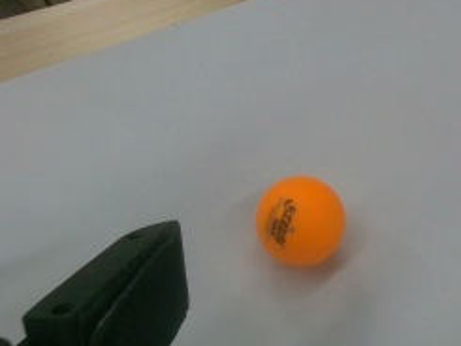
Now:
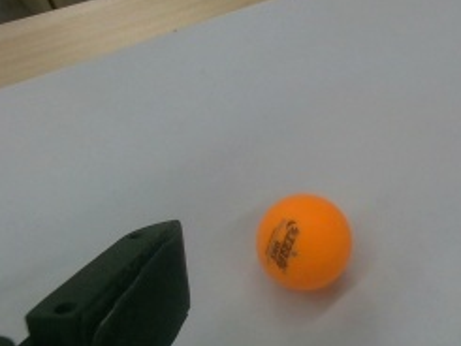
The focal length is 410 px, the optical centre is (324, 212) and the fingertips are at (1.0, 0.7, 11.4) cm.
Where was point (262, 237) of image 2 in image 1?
[261, 215]
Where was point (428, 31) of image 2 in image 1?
[421, 27]
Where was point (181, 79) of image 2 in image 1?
[181, 72]
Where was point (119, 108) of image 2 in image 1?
[120, 99]
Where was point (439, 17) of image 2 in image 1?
[432, 15]
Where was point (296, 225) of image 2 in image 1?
[293, 204]
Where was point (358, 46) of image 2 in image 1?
[353, 41]
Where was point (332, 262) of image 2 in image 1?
[327, 240]
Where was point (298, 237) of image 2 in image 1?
[295, 215]
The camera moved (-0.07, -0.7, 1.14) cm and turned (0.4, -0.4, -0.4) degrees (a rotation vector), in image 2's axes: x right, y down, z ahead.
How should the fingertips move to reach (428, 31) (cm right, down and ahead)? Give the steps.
Same point in image 1: (421, 27)
Lens distortion: small
With the camera's turn undone = (421, 27) rotated by (-0.4, 0.4, 0.4) degrees = (425, 31)
Parallax in x = 425 − 428 = -3 px, too small to triangulate
Depth by eye ≈ 30.2 cm
Right of the camera ≈ 7.7 cm
Down from the camera ≈ -13.5 cm
From the fingertips = (right, down, depth) − fingertips = (7.7, -13.5, 30.2) − (1.0, 0.7, 11.4) = (6.7, -14.2, 18.8) cm
If I closed now, would that point be between the fingertips? no
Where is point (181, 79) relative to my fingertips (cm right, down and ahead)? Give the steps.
Same point in image 1: (181, 72)
Lens distortion: small
With the camera's turn undone = (181, 72) rotated by (-0.4, 0.4, 0.4) degrees = (186, 75)
Parallax in x = 186 − 181 = 5 px, too small to triangulate
Depth by eye ≈ 25.0 cm
Right of the camera = (x − centre x) × depth / focal length = (181 − 324) × 25.0 / 410 = -8.7 cm
Down from the camera = (y − centre y) × depth / focal length = (79 − 212) × 25.0 / 410 = -8.1 cm
From the fingertips = (right, down, depth) − fingertips = (-8.7, -8.1, 25.0) − (1.0, 0.7, 11.4) = (-9.7, -8.8, 13.6) cm
If I closed now, would that point be between the fingertips? no
